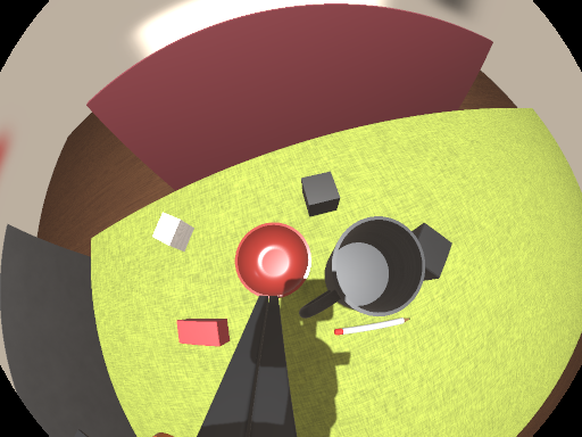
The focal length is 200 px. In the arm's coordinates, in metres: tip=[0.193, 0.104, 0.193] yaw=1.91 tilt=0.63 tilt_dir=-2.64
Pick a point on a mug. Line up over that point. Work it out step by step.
Mug: at (372, 269)
Spot straight below the gripper: (288, 296)
Error right in the image ≈ 0.097 m
Error up in the image ≈ 0.028 m
Image right, in the arm's axes = (cos(yaw), sin(yaw)) = (cos(1.91), sin(1.91)) = (-0.333, 0.943)
Image up, in the arm's axes = (-sin(yaw), cos(yaw)) = (-0.943, -0.333)
Move = error right × image right + error up × image up = 0.097 × (-0.333, 0.943) + 0.028 × (-0.943, -0.333) = (-0.059, 0.082) m
Target = tip + move = (0.193, 0.104) + (-0.059, 0.082) = (0.134, 0.186) m
Length of the move = √((-0.059)² + 0.082²) = 0.101 m
Lined up to begin with (within 0.02 m)? 0.101 ≥ 0.02, so no
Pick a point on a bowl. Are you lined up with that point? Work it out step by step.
Bowl: at (273, 260)
Spot straight below the gripper: (288, 296)
Error right in the image ≈ -0.017 m
Error up in the image ≈ 0.042 m
Image right, in the arm's axes = (cos(yaw), sin(yaw)) = (cos(1.91), sin(1.91)) = (-0.333, 0.943)
Image up, in the arm's axes = (-sin(yaw), cos(yaw)) = (-0.943, -0.333)
Move = error right × image right + error up × image up = -0.017 × (-0.333, 0.943) + 0.042 × (-0.943, -0.333) = (-0.034, -0.030) m
Target = tip + move = (0.193, 0.104) + (-0.034, -0.030) = (0.159, 0.074) m
Length of the move = √((-0.034)² + (-0.030)²) = 0.045 m
Lined up (within 0.02 m)? 0.045 ≥ 0.02, so no
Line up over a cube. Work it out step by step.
Cube: at (319, 194)
Spot straight below the gripper: (288, 296)
Error right in the image ≈ 0.037 m
Error up in the image ≈ 0.108 m
Image right, in the arm's axes = (cos(yaw), sin(yaw)) = (cos(1.91), sin(1.91)) = (-0.333, 0.943)
Image up, in the arm's axes = (-sin(yaw), cos(yaw)) = (-0.943, -0.333)
Move = error right × image right + error up × image up = 0.037 × (-0.333, 0.943) + 0.108 × (-0.943, -0.333) = (-0.114, -0.001) m
Target = tip + move = (0.193, 0.104) + (-0.114, -0.001) = (0.079, 0.103) m
Length of the move = √((-0.114)² + (-0.001)²) = 0.114 m
Lined up to begin with (within 0.02 m)? 0.114 ≥ 0.02, so no
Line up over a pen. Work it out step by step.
Pen: at (370, 327)
Spot straight below the gripper: (288, 296)
Error right in the image ≈ 0.091 m
Error up in the image ≈ -0.039 m
Image right, in the arm's axes = (cos(yaw), sin(yaw)) = (cos(1.91), sin(1.91)) = (-0.333, 0.943)
Image up, in the arm's axes = (-sin(yaw), cos(yaw)) = (-0.943, -0.333)
Move = error right × image right + error up × image up = 0.091 × (-0.333, 0.943) + (-0.039) × (-0.943, -0.333) = (0.006, 0.099) m
Target = tip + move = (0.193, 0.104) + (0.006, 0.099) = (0.199, 0.203) m
Length of the move = √(0.006² + 0.099²) = 0.099 m
Lined up to begin with (within 0.02 m)? 0.099 ≥ 0.02, so no
